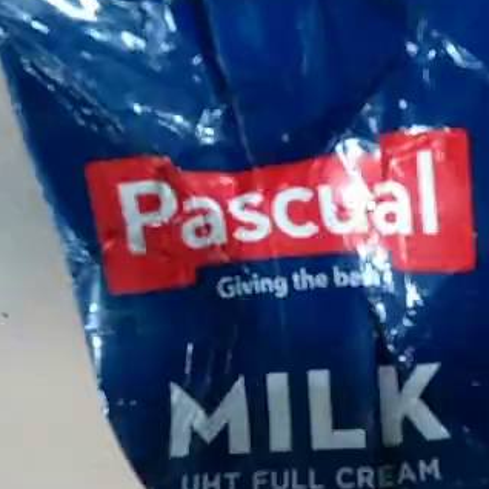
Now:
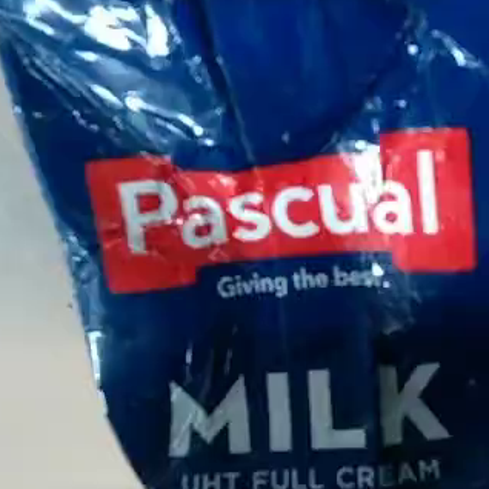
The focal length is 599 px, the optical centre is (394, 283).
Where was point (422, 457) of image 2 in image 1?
moved
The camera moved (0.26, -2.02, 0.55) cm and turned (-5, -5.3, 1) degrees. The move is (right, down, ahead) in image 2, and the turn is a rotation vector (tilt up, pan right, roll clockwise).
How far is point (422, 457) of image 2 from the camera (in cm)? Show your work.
In image 1: it moved, so can't triangulate
Depth by eye: about 7.5 cm
